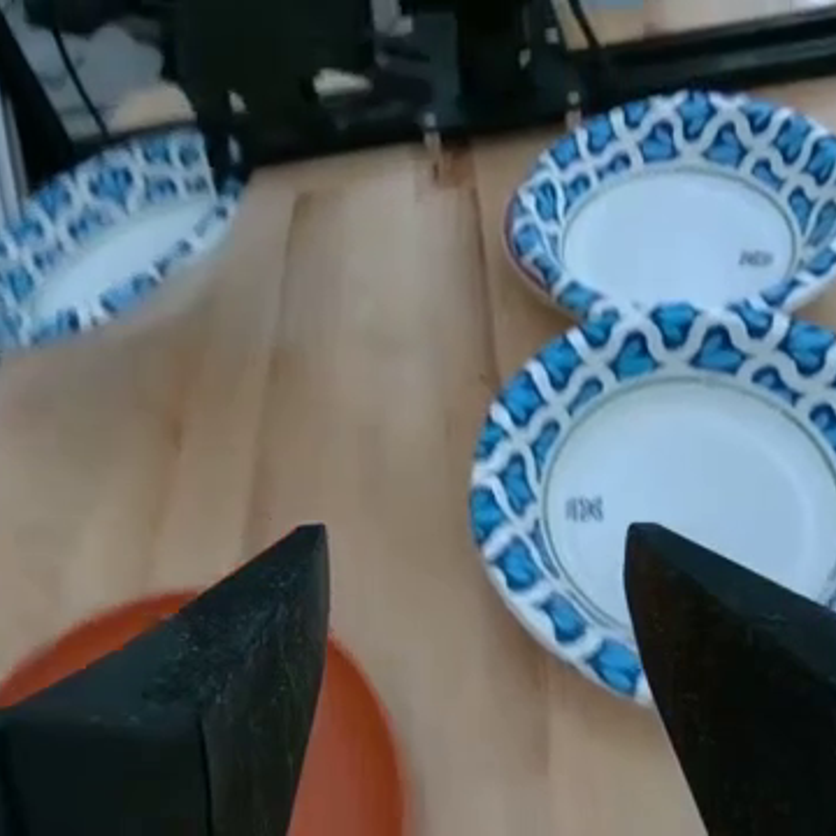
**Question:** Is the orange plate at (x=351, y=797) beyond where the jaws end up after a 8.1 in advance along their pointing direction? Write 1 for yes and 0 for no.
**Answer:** 0

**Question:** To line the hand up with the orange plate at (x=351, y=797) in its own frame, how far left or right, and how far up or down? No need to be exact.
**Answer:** left: 0.03 m / down: 0.17 m

